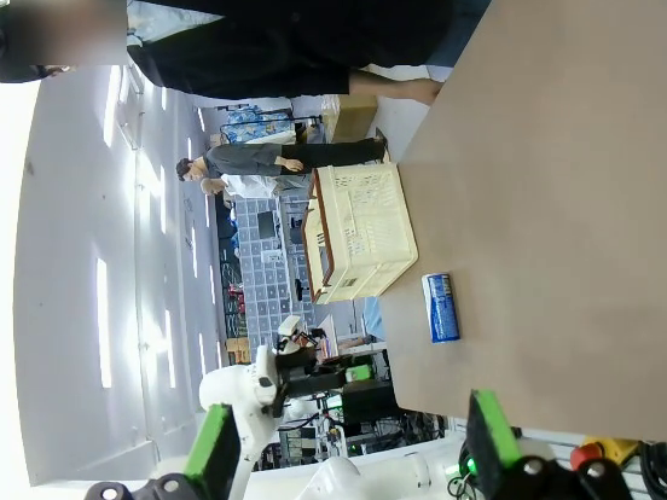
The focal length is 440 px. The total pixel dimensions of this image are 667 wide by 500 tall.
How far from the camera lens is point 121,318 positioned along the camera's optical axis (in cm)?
348.9

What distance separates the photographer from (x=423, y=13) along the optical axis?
757mm

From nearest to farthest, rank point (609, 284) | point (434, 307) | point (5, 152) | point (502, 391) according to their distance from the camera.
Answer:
point (609, 284) < point (502, 391) < point (434, 307) < point (5, 152)

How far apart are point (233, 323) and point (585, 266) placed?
18.395 feet

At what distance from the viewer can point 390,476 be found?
959 mm

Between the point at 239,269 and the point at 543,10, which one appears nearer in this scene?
the point at 543,10

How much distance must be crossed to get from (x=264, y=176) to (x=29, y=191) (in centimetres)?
172.5

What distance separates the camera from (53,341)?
2.208 metres

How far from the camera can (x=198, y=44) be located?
2.474 ft

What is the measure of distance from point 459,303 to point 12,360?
2.086m

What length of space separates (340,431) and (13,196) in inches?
100.37

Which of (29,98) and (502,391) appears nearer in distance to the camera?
(502,391)

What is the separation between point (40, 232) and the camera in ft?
7.254

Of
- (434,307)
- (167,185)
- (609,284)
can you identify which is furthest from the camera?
(167,185)

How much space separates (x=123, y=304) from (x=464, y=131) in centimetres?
366.9

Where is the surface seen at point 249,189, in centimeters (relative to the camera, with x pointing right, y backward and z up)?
(-68.9, -353.9, 50.5)

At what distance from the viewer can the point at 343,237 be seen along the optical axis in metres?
0.933

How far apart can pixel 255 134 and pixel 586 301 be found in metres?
4.121

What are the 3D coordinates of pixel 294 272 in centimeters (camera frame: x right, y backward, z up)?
(-52.9, -588.3, -30.0)

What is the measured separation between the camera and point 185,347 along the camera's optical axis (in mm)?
5344

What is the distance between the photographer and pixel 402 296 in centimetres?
108.7

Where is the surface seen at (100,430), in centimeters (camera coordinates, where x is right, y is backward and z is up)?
(-163.9, -260.3, -126.0)
